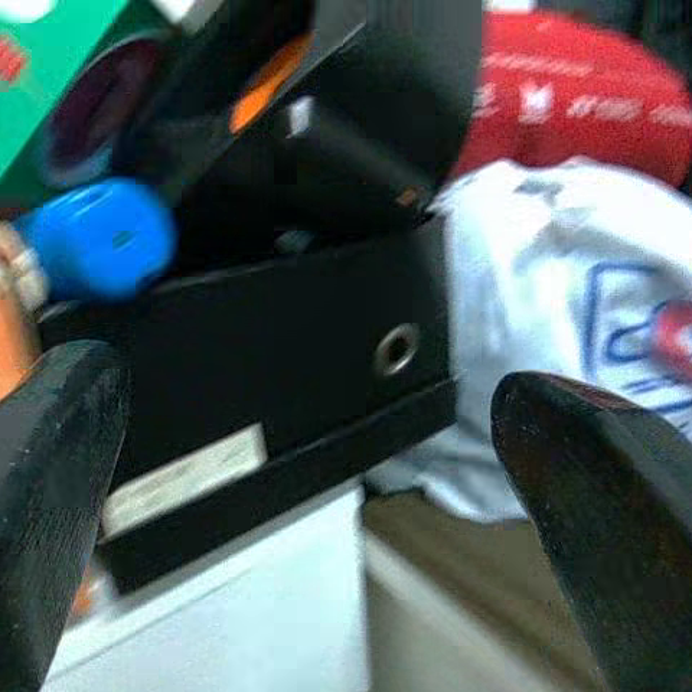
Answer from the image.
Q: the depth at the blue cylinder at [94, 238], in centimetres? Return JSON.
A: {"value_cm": 18.6}
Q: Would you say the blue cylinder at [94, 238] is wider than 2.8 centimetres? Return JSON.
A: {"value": true}
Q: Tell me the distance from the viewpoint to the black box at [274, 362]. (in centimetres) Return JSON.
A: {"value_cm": 26.0}
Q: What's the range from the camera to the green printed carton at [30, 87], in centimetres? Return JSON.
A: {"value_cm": 26.9}
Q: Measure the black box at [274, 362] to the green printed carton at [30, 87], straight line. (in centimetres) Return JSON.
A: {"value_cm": 16.9}
